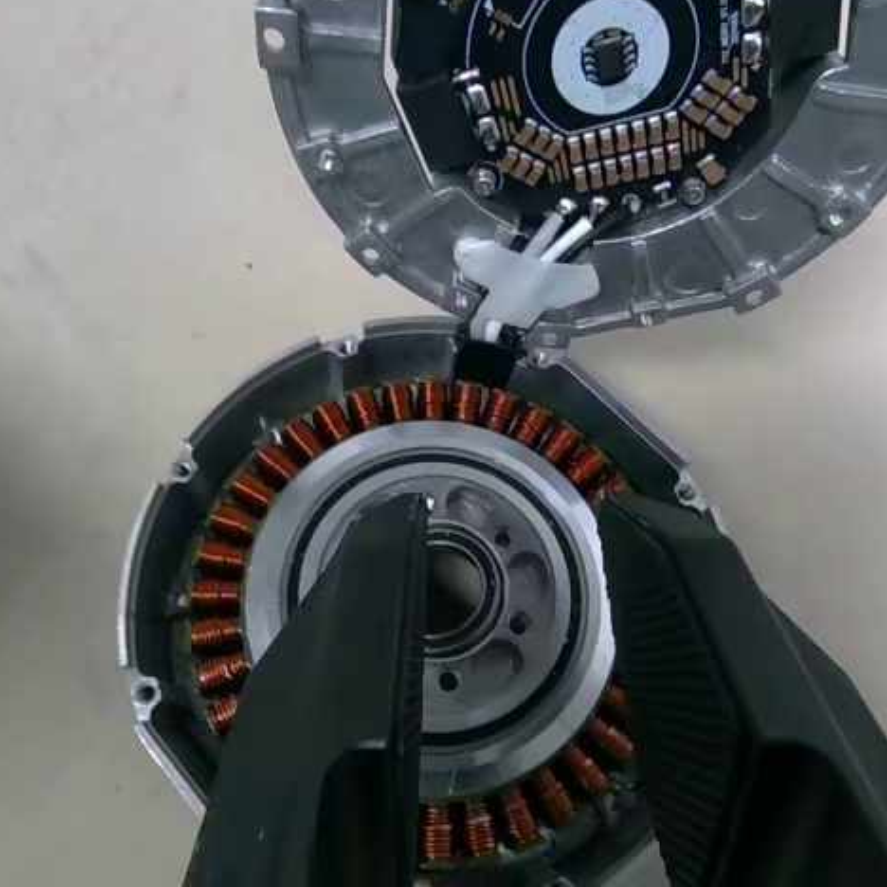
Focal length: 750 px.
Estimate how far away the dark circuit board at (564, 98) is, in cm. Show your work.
Actual span ~ 5.2 cm
Edges: (400, 98), (770, 98)
Span in the image = 770 - 400 = 370 px
Distance = focal length * actual span / span in the image = 750 * 5.2 / 370 = 10.5 cm
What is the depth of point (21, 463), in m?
0.144
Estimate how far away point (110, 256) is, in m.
0.164
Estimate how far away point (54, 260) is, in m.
0.163
